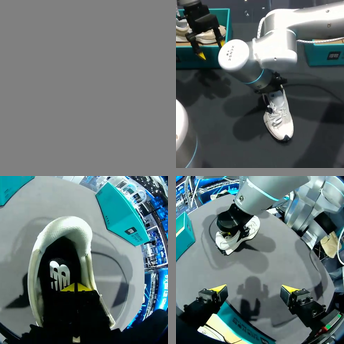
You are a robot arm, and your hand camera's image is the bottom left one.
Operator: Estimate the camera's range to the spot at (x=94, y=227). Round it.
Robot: 24 centimetres
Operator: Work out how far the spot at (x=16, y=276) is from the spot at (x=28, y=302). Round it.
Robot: 6 centimetres
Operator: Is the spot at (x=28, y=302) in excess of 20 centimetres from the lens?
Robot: No
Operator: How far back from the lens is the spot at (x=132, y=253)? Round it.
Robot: 40 centimetres
